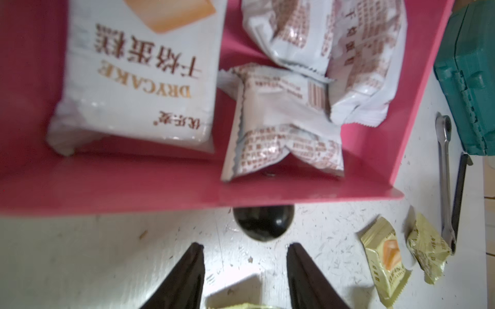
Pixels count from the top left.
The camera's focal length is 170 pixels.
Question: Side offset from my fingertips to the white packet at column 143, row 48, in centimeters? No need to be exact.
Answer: 3 centimeters to the left.

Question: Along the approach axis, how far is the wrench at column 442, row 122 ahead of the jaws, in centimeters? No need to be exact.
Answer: 23 centimeters.

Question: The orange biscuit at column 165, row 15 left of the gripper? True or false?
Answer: True.

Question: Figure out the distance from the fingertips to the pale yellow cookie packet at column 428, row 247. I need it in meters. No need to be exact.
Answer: 0.28 meters.

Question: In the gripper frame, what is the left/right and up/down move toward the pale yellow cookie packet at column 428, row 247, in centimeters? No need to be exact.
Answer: 24 centimeters to the right / 11 centimeters down.

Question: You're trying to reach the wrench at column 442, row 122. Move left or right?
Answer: Right.

